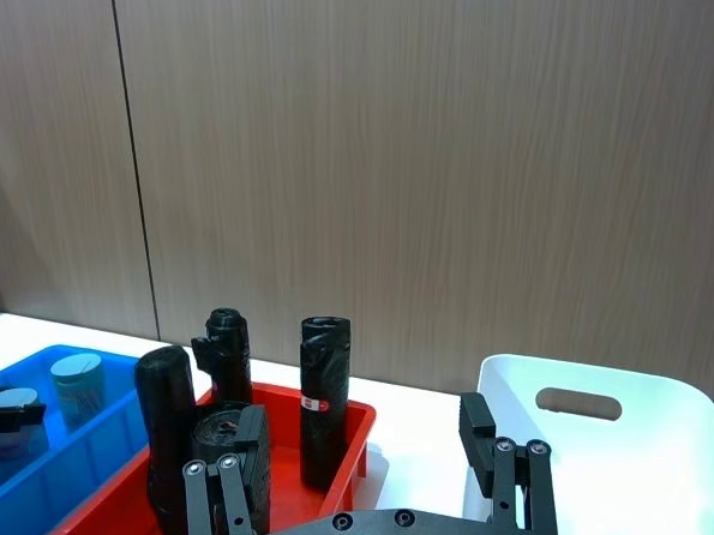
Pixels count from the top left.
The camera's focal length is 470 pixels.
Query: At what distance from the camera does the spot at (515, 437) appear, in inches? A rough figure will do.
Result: I'd estimate 19 in.
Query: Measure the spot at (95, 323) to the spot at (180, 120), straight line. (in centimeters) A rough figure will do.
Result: It's about 38 cm.
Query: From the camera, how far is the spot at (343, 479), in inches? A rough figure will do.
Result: I'd estimate 15 in.
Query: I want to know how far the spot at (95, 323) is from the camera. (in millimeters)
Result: Maybe 766 mm.
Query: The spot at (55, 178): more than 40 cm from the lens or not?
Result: Yes.
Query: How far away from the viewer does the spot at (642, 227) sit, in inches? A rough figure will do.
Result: Roughly 19 in.
